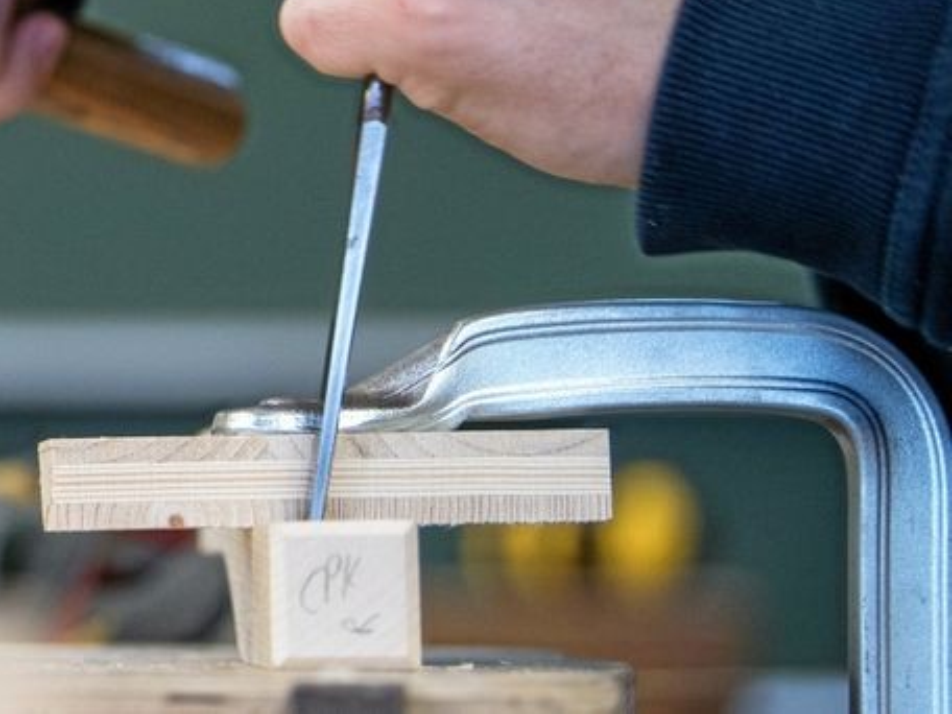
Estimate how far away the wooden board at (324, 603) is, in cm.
158.1
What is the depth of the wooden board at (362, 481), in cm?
160.1
